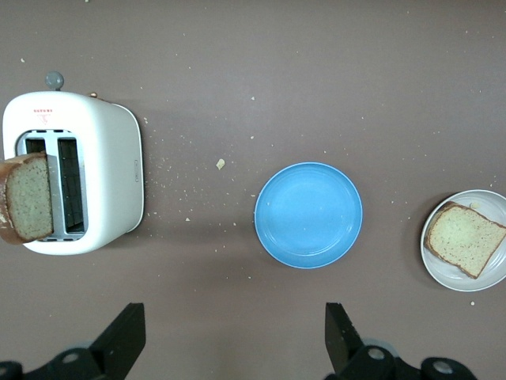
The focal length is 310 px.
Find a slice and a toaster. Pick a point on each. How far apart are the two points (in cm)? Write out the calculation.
Slice: at (25, 193), depth ≈ 36.5 cm
Toaster: at (88, 134), depth ≈ 40.0 cm
Offset in the image plane ≈ 9.6 cm
Depth offset = 40.0 - 36.5 = 3.5 cm
Distance = √(offset in the image plane² + depth offset²) = √(9.6² + 3.5²) = 10.2 cm
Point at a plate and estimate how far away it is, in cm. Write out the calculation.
Position in the image: (308, 210)
Edges: (254, 215), (361, 215)
Size in pixels = 361 - 254 = 107 px
True size ≈ 19.8 cm
Depth = focal length · true size / size in pixels = 310 · 19.8 / 107 = 57.4 cm
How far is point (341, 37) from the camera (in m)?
0.543
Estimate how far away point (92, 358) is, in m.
0.104
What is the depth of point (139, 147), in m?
0.539
